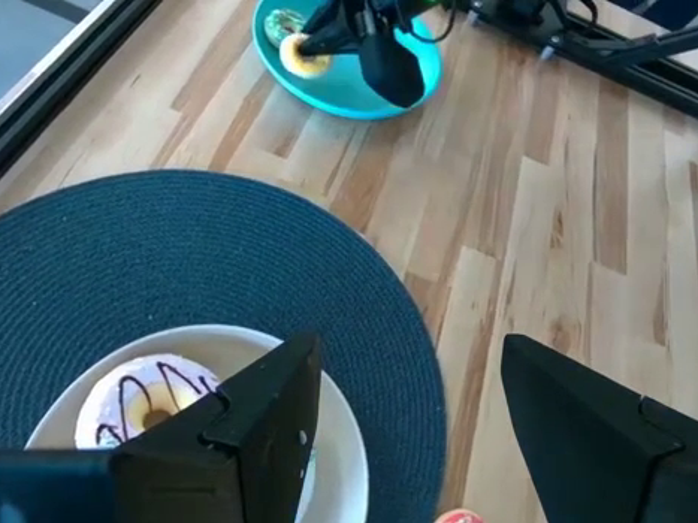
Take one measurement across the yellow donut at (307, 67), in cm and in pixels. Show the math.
Actual span ~ 4.9 cm
Opposite edges: (283, 39), (320, 74)
Apparent span = sqrt((320 - 283)**2 + (74 - 39)**2) = 51 px
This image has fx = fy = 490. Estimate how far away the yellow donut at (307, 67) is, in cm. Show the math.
Depth = focal length * actual span / apparent span = 490 * 4.9 / 51 = 47.1 cm
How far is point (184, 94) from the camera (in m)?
0.449
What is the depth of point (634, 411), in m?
0.069
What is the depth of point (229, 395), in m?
0.074
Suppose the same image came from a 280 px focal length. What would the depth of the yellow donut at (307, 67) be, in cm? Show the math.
Depth = focal length * actual span / apparent span = 280 * 4.9 / 51 = 26.9 cm
